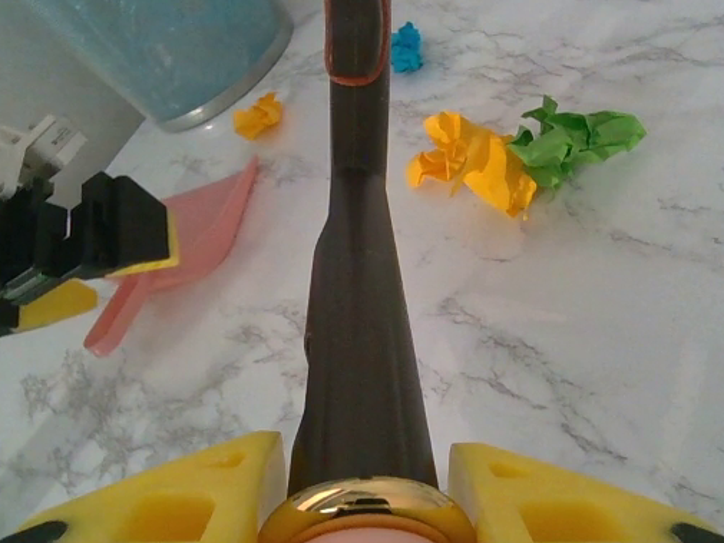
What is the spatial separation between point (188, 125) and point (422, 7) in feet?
0.953

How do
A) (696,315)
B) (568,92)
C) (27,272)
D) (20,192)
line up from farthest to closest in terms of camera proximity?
(568,92), (20,192), (27,272), (696,315)

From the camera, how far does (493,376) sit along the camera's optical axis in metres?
0.280

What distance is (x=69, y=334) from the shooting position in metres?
0.518

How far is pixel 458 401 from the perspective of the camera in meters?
0.282

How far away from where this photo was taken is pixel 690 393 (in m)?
0.230

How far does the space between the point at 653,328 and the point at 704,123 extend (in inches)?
4.97

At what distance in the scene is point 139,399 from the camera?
0.412 m

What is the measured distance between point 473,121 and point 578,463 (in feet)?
0.807

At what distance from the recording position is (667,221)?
277 millimetres

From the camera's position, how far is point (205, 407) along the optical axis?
14.67 inches

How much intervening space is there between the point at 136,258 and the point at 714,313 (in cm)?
29.8

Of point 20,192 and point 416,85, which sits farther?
point 416,85

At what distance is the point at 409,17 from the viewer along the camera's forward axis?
1.733 feet

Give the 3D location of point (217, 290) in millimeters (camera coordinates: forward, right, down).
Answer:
(439, -112, 14)

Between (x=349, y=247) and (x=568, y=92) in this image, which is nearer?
(x=349, y=247)

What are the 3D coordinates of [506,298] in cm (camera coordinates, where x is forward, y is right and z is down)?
(30.1, 7.7, 1.4)

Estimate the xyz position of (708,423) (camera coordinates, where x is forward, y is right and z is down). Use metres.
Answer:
(0.221, 0.137, 0.060)

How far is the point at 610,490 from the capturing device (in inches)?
2.85

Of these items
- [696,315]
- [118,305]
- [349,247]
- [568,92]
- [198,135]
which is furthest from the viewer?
[198,135]

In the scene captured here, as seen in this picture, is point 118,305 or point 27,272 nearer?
point 27,272

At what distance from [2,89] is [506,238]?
63.0 cm

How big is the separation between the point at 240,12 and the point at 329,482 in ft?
1.972
